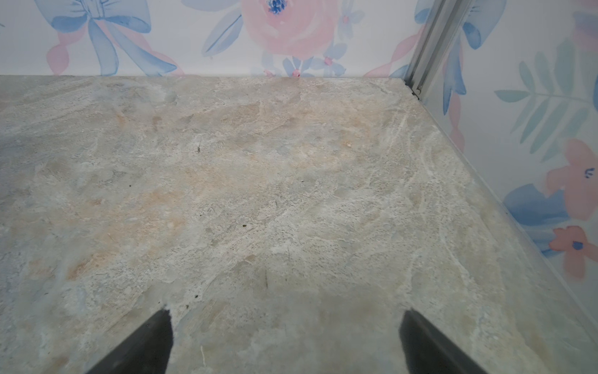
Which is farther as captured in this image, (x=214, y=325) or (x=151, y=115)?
(x=151, y=115)

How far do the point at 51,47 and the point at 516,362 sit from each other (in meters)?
0.599

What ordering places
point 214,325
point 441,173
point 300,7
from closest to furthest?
point 214,325 → point 441,173 → point 300,7

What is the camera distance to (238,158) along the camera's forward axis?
266 mm

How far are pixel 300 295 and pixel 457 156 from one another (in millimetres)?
246

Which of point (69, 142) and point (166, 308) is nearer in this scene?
point (166, 308)

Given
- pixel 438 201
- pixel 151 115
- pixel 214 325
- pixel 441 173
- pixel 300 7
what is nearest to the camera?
pixel 214 325

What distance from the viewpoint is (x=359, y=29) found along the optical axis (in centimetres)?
38.2

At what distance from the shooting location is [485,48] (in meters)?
0.329

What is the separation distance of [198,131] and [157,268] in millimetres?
161

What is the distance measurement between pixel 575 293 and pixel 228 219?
34.4 centimetres

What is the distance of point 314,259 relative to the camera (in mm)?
201

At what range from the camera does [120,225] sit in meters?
0.205

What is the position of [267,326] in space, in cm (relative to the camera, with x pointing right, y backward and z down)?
(-2.2, -16.9, 9.1)

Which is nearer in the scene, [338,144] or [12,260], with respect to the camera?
[12,260]

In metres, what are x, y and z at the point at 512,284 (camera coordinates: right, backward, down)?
(0.172, -0.202, 0.073)

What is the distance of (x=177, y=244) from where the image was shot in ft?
0.654

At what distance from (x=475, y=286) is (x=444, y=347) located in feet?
0.532

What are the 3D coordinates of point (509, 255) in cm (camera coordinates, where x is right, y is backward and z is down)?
(18.4, -21.9, 5.6)

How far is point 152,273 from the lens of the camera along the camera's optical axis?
18.3 cm

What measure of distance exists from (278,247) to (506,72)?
0.341 m

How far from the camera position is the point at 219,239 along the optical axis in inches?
8.07

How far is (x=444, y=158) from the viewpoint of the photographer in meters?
0.291
